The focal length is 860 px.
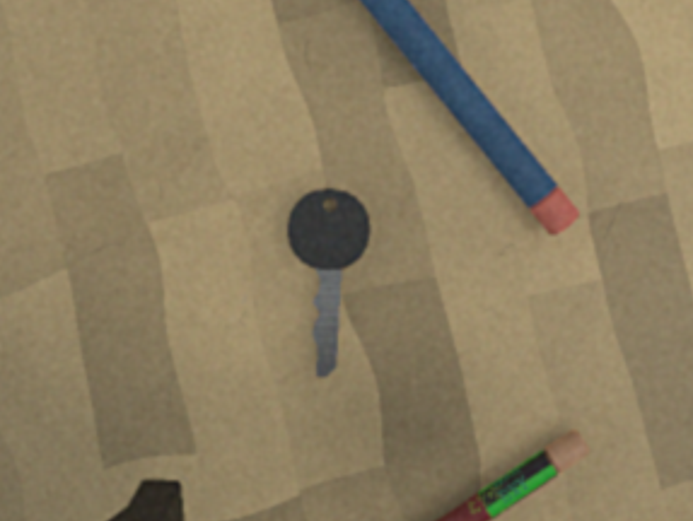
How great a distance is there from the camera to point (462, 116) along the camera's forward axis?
244mm

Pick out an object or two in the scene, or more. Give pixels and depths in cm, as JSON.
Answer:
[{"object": "pen", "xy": [493, 500], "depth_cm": 25.0}, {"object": "marker", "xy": [457, 90], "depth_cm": 24.2}, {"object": "key", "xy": [329, 256], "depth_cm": 25.2}]

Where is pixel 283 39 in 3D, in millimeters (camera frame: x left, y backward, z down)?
(19, -253, -65)

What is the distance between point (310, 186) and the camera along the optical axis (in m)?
0.255

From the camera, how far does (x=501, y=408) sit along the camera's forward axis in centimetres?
25.7

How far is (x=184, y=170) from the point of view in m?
0.255

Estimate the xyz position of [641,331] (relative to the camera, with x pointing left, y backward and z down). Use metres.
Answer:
(-0.090, -0.255, 0.022)

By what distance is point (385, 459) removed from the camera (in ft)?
0.846

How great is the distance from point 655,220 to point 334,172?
0.099 meters

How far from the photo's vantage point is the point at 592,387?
25.6 centimetres

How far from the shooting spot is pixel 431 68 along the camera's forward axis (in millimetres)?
242

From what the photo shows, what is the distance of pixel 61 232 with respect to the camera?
0.256 m
